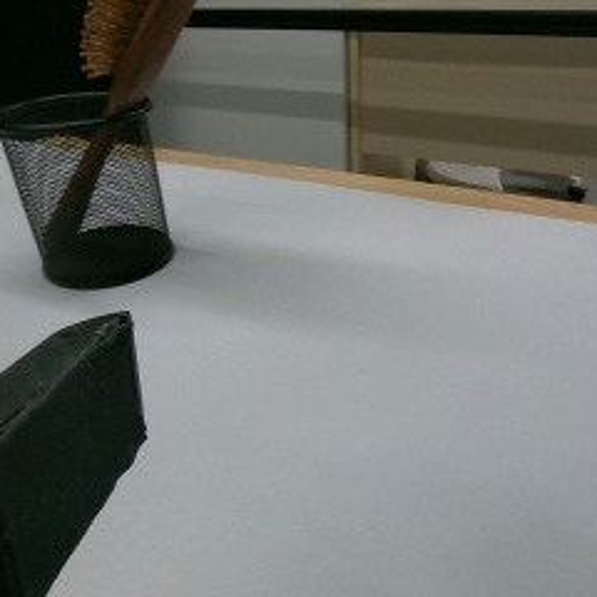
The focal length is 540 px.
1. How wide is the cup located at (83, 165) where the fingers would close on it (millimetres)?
76 mm
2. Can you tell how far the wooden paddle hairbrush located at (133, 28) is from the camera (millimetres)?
271 mm
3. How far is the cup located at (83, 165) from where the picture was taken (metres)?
0.290 m
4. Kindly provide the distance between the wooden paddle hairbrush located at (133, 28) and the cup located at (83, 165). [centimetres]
7.5 cm
